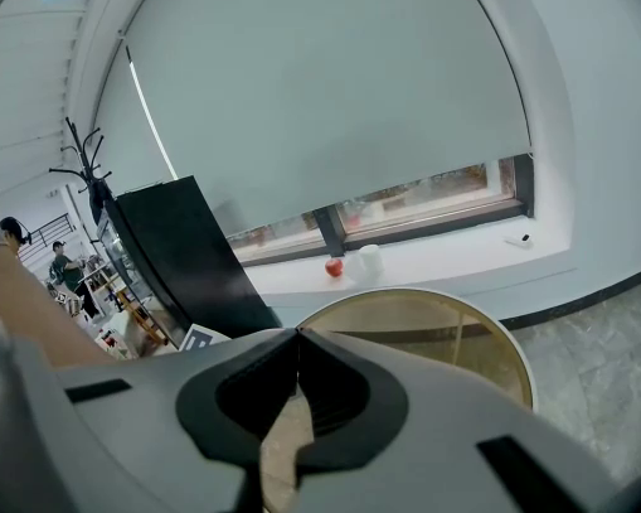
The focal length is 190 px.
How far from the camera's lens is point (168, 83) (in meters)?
0.619

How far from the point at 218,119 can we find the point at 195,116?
172 mm

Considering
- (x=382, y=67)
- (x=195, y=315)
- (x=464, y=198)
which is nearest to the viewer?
(x=382, y=67)

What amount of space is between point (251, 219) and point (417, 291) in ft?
2.730

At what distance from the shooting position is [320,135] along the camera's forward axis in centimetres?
62.9

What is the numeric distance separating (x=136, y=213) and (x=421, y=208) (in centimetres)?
124.6

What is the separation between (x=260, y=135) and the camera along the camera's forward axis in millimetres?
689

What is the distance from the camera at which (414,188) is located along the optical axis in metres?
0.929

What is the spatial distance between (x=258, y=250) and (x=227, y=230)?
0.389 m

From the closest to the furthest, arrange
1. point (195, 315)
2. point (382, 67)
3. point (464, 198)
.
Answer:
point (382, 67) → point (195, 315) → point (464, 198)

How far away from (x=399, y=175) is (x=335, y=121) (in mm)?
302

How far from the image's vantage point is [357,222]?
1.091m

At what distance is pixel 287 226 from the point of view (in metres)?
1.365

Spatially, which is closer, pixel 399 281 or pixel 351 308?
pixel 351 308

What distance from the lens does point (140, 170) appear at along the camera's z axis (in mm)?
1061

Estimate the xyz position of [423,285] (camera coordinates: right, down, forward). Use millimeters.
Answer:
(352, 103, 618)

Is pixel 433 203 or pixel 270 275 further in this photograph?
pixel 270 275

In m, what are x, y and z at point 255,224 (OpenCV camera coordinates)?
(-0.348, -0.165, 0.967)

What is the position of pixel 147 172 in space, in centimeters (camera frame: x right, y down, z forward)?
(-131.0, -62.1, 103.8)

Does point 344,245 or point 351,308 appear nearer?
point 351,308

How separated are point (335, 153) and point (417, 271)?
1.741ft

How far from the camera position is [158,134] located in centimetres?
82.9

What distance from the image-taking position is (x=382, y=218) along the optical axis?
3.393 feet
